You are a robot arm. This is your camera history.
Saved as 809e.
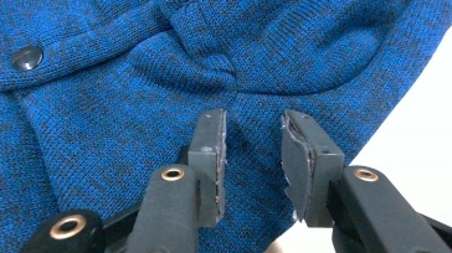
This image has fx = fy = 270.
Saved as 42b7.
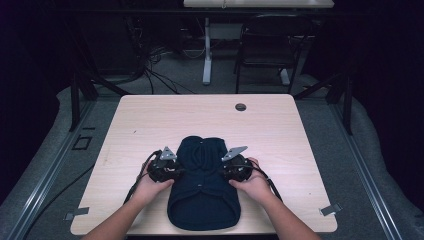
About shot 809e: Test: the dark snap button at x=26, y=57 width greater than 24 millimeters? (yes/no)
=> no
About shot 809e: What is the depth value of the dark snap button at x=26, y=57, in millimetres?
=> ~98 millimeters
